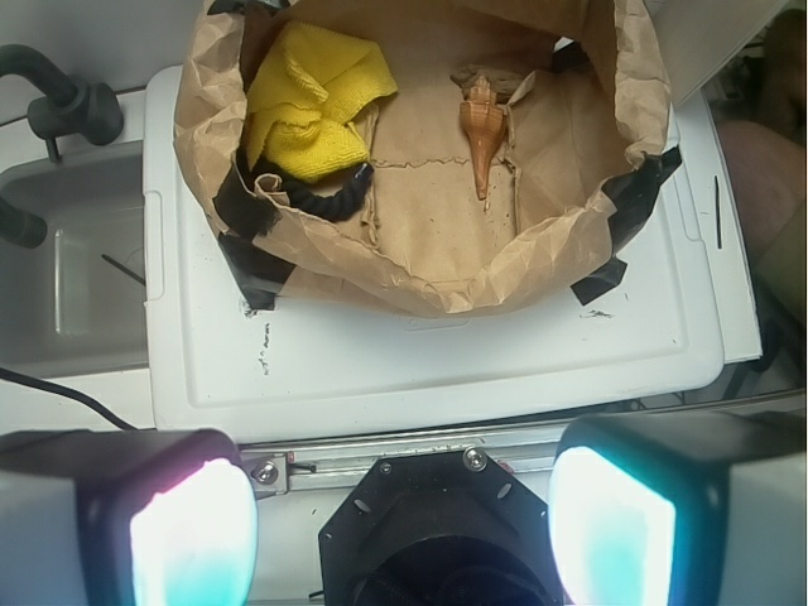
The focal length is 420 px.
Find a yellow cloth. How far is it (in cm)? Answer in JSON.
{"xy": [311, 94], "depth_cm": 26.3}
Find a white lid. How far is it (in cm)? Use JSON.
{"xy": [441, 365], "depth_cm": 29.5}
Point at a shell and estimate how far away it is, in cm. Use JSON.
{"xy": [484, 125], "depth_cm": 28.7}
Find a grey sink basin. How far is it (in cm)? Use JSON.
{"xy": [68, 272], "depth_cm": 39.8}
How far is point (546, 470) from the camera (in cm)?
28.4
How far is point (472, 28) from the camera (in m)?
0.289
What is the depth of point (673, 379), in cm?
28.9
